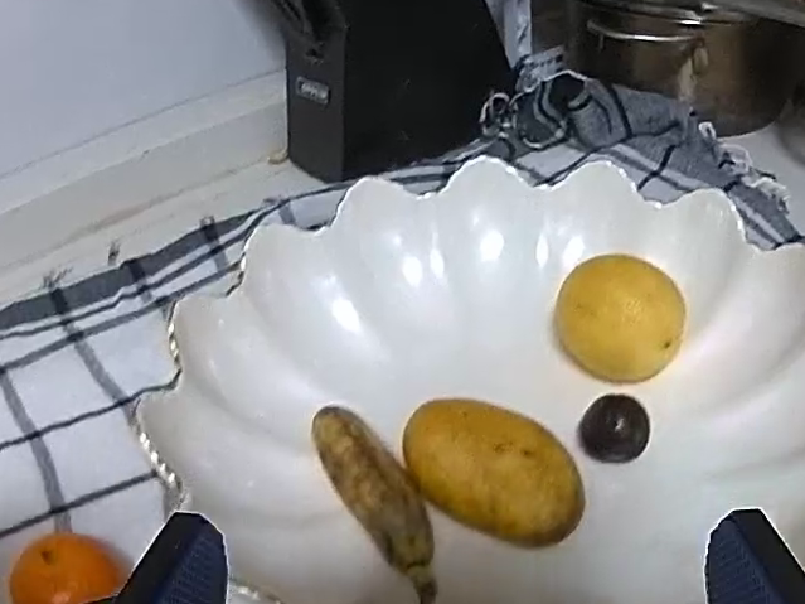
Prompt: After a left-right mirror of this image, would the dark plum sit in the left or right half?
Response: left

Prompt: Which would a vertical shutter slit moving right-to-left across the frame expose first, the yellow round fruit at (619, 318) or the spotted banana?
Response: the yellow round fruit

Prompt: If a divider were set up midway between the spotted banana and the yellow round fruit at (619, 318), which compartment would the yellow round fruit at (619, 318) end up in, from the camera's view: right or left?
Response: right

